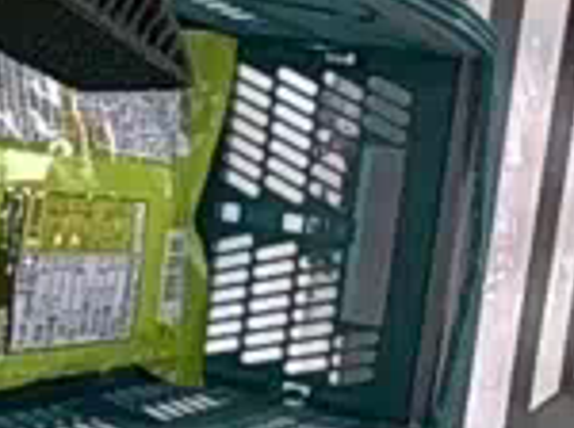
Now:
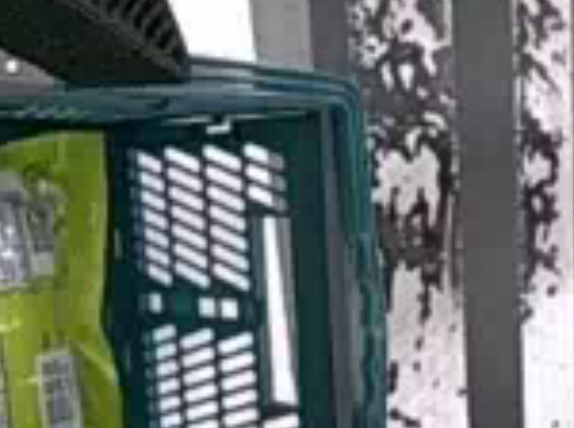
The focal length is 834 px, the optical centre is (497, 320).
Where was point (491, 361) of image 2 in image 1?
hidden
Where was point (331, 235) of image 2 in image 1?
[450, 172]
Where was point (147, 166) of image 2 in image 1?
[254, 82]
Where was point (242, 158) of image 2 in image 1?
[365, 89]
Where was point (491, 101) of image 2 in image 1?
hidden
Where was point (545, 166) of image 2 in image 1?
hidden
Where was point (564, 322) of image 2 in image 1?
hidden
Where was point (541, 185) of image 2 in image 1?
hidden
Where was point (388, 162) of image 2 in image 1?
hidden
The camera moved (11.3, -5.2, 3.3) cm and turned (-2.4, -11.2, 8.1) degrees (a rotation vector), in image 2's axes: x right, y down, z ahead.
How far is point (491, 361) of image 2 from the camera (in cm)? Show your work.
In image 1: hidden, so can't triangulate
Depth ≈ 234.2 cm
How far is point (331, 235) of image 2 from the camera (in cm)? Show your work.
In image 1: (450, 172)
Lens distortion: small
Without the rotation = (450, 172) rotated by (2.4, 11.2, -8.1) degrees = (590, 131)
Parallax in x = 590 - 331 = 259 px
Pixels from centre = 590 - 497 = 93 px
Depth = (focal length * move right - pixels from centre * move ahead) / parallax = (834 * 11.3 - 93 * 3.3) / 259 = (9424.2 - 306.9) / 259 = 9117.3 / 259 = 35.2 cm
